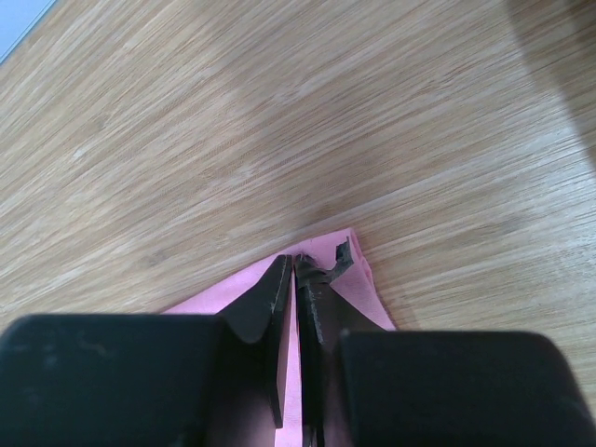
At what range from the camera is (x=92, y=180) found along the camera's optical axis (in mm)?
184

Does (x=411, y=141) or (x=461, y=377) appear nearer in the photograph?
(x=461, y=377)

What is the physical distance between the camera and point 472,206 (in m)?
0.12

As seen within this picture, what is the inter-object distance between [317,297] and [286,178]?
0.06 metres

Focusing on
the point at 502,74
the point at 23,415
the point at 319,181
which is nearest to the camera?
the point at 23,415

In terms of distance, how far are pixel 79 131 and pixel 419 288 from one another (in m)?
0.17

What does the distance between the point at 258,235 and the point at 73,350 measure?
0.412 ft

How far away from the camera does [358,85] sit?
0.13 m

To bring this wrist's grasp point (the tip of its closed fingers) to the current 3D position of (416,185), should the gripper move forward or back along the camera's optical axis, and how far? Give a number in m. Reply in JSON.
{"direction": "back", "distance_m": 0.020}

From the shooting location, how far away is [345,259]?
0.14 m

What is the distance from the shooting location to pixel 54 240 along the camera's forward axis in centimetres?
20.8

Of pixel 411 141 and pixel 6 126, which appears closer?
pixel 411 141

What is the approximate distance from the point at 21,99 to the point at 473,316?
0.23 meters

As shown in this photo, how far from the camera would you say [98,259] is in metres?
0.20

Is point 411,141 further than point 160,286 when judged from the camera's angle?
No

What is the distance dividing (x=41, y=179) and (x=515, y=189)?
22.6 centimetres

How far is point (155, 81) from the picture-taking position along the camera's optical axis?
0.15 meters

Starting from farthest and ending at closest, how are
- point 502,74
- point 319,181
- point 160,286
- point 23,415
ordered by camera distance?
point 160,286 → point 319,181 → point 502,74 → point 23,415

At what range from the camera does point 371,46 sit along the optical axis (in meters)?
0.12

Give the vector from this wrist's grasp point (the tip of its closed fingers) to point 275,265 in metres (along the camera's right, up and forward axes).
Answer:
(-0.006, 0.002, -0.015)

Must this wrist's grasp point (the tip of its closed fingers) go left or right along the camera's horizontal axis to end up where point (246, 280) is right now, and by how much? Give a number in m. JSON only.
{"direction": "left", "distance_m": 0.022}

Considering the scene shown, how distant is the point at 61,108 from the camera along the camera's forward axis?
177 millimetres

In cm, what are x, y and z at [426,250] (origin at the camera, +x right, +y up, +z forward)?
(4.7, -1.0, 13.5)

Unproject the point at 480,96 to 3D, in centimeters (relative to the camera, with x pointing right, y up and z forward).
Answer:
(5.8, 4.0, 11.5)

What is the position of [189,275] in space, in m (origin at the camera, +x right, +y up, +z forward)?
(-0.054, -0.026, 0.179)

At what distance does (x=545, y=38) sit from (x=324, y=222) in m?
0.09

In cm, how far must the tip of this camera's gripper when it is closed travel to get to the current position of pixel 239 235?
3.0
